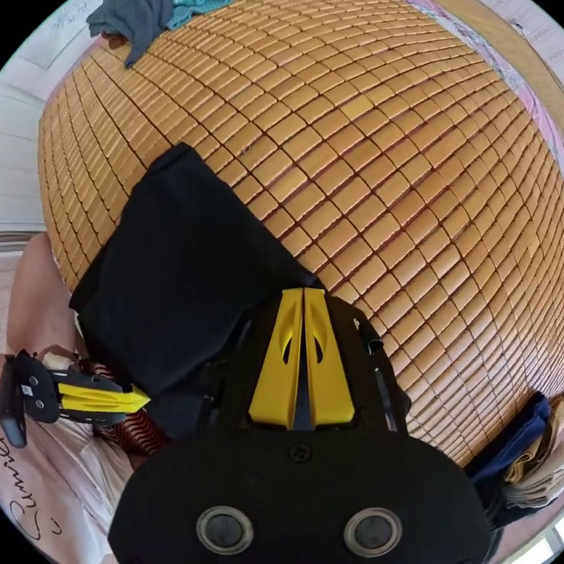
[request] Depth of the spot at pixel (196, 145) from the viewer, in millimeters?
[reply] 173 mm from the camera.
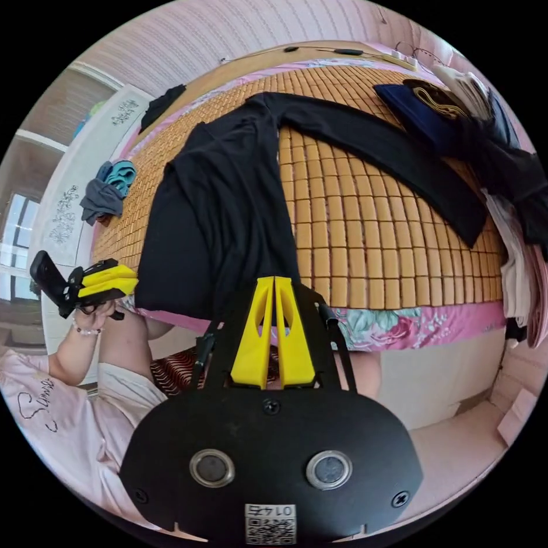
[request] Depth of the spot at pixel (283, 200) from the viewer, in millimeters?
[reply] 219 mm from the camera.
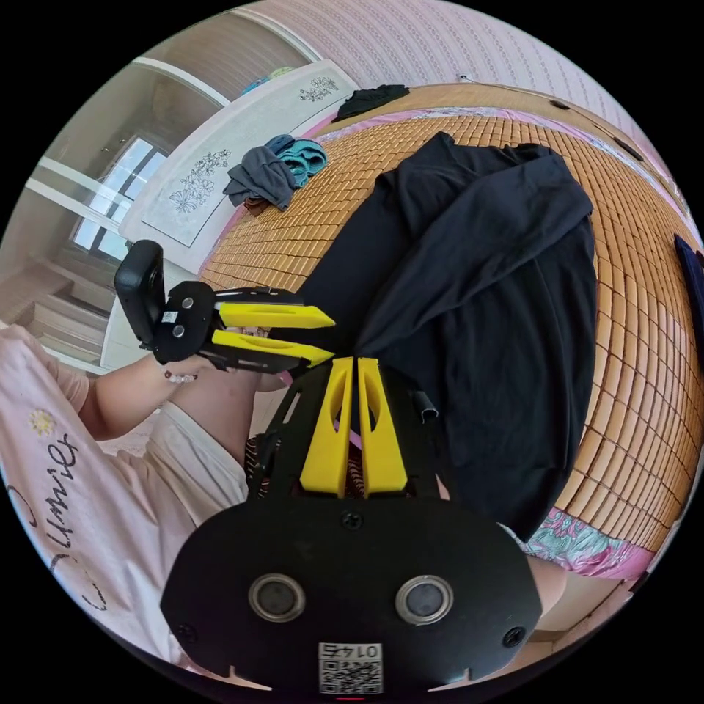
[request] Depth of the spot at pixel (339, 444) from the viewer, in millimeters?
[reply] 70 mm from the camera.
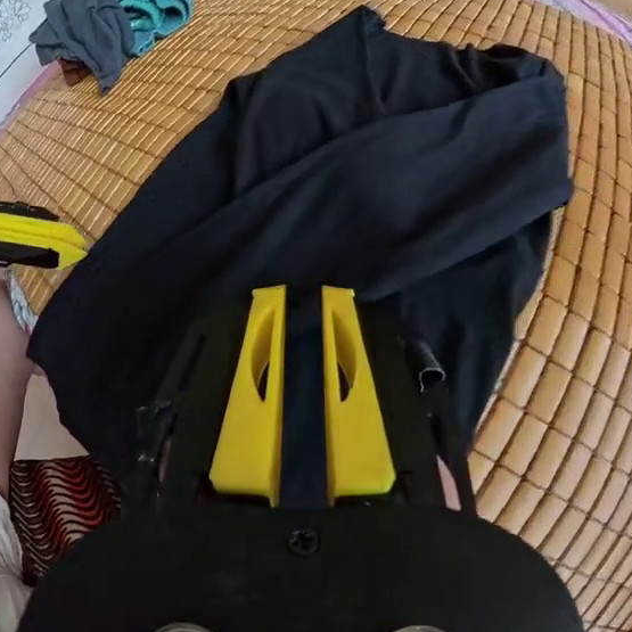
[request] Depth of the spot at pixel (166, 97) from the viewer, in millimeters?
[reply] 319 mm from the camera.
